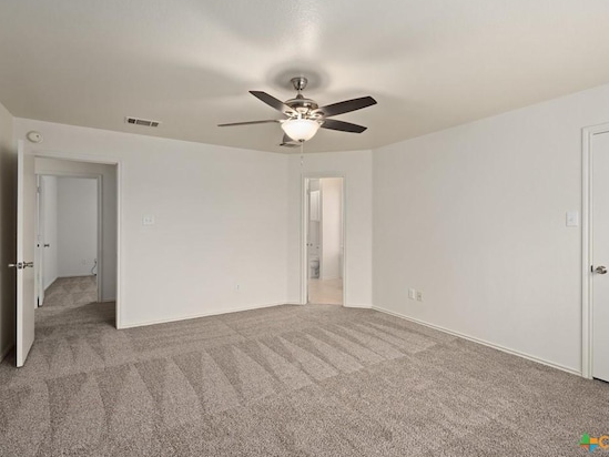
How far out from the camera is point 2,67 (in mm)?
2549

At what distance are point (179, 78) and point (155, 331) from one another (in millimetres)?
2933

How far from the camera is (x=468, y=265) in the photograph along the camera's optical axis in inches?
148

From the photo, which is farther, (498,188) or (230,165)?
(230,165)

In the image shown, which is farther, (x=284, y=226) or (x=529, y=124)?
(x=284, y=226)

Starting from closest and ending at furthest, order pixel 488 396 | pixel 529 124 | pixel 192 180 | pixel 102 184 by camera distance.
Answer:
pixel 488 396 < pixel 529 124 < pixel 192 180 < pixel 102 184

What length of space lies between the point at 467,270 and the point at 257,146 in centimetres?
320

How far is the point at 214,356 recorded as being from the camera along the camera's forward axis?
3.35 meters

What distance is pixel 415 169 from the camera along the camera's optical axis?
4.39 m

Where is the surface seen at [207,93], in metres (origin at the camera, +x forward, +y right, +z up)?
(2.97, -0.82, 1.15)

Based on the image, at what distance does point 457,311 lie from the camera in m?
3.88

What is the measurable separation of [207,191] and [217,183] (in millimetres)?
184

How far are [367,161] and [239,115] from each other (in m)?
2.24

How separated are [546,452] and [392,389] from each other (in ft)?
3.33

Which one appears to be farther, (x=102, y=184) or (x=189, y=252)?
(x=102, y=184)

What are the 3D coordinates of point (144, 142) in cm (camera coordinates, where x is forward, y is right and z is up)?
(442, -200, 108)

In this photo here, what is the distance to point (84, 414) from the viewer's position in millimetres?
2358

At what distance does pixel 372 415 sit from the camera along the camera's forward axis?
2293mm

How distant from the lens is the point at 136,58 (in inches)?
93.2

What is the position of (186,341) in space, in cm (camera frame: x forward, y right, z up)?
(381, -128, -123)

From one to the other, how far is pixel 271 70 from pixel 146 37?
0.81 meters

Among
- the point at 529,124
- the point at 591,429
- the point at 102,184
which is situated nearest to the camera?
the point at 591,429

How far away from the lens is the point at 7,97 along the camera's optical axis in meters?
3.15
